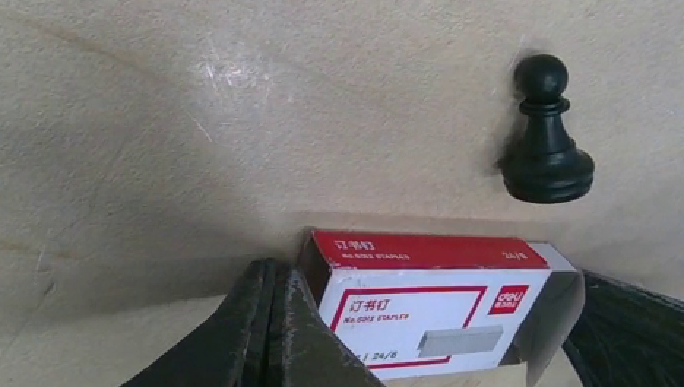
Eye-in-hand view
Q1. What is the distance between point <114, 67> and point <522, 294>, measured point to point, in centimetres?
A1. 12cm

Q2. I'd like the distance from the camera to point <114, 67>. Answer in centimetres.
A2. 11cm

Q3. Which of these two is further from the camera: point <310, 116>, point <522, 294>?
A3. point <522, 294>

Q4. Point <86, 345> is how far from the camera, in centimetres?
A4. 14cm

